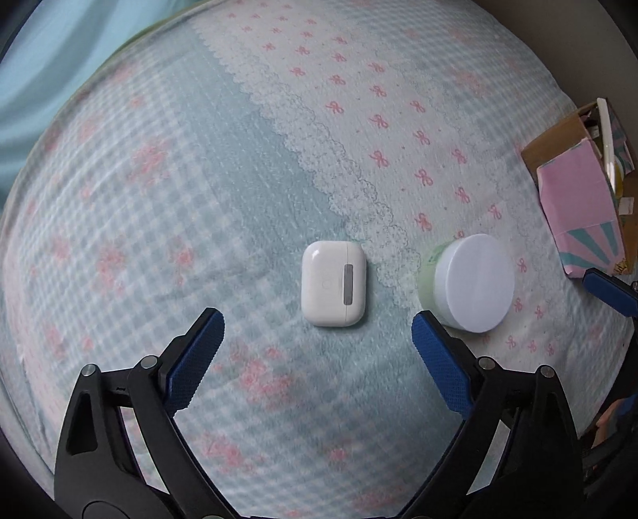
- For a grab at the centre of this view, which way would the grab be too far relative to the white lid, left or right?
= left
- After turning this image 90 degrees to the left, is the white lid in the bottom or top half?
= top
